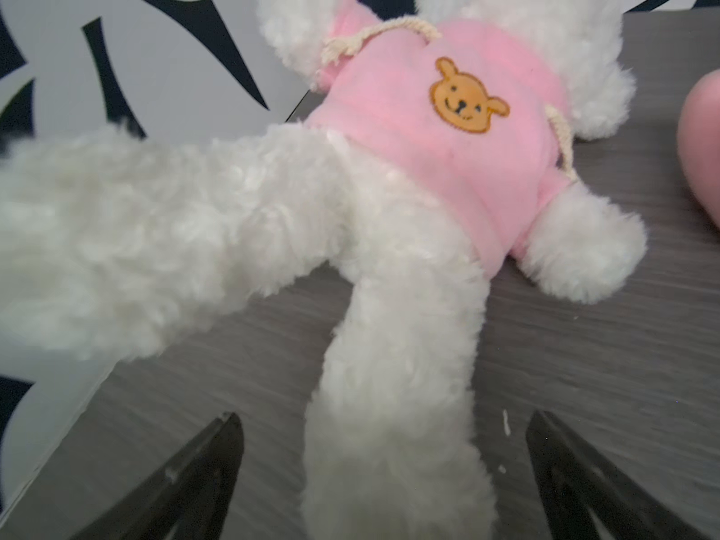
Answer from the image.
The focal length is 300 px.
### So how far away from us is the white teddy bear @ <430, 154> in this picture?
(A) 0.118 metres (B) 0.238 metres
(A) 0.118 metres

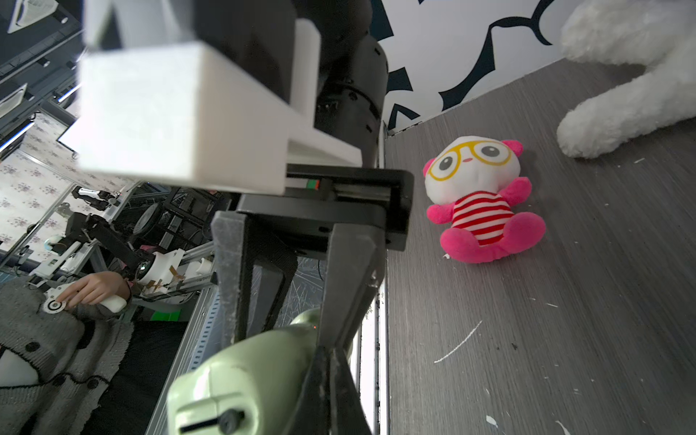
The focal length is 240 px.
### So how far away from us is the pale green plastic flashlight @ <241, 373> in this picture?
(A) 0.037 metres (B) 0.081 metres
(B) 0.081 metres

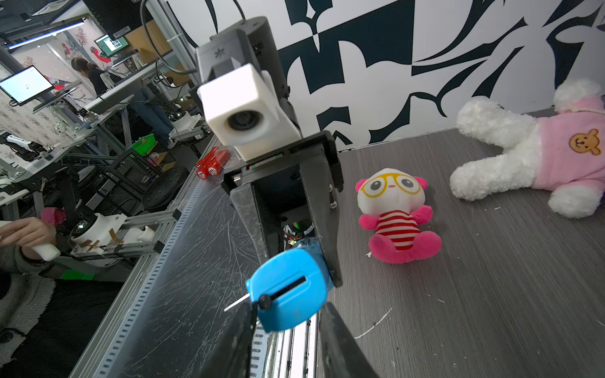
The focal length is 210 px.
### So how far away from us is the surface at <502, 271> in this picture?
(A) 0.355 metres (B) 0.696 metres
(A) 0.355 metres

